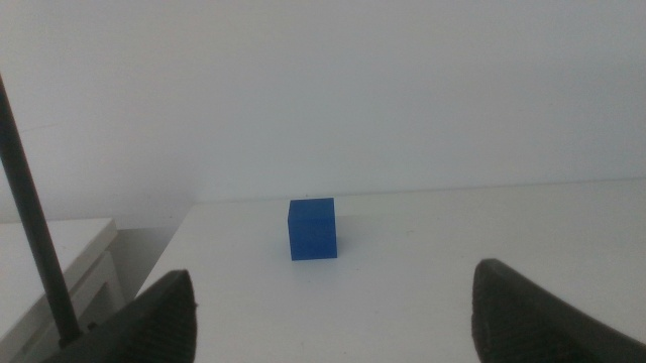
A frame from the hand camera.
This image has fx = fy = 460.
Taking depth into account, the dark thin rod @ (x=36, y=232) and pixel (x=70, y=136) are 271mm apart.
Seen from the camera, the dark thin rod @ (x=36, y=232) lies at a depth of 405mm.
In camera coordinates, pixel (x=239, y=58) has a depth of 590mm.
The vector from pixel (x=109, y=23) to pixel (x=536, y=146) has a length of 583mm.
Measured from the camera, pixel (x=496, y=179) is 651mm away.
